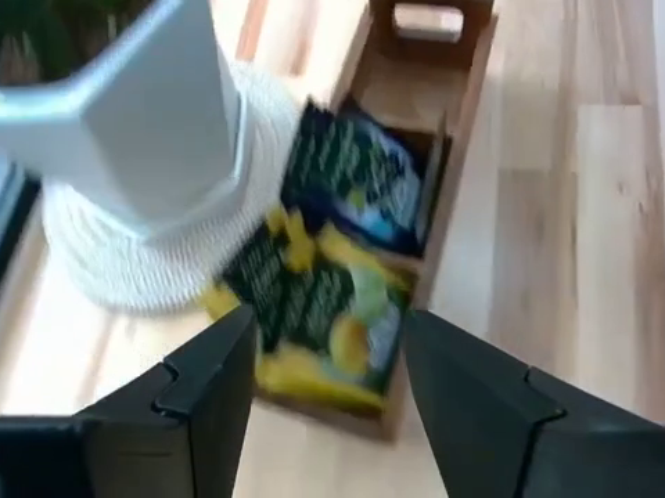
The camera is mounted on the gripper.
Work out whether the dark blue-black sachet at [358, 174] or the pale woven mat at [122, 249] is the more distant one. The pale woven mat.
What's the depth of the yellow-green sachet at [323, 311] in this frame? About 19.8cm.
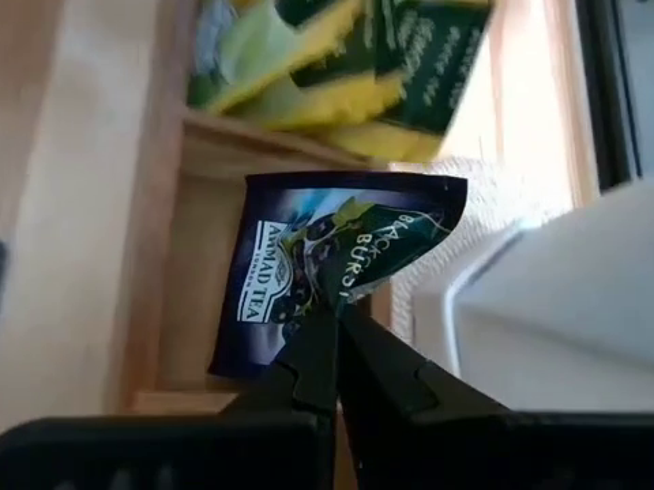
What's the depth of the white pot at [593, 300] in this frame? About 12.8cm.
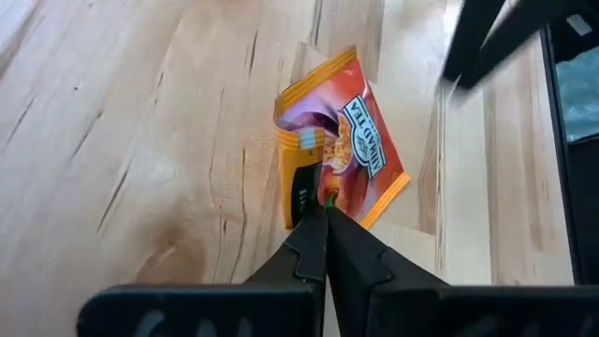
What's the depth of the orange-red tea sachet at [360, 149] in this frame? About 11.6cm.
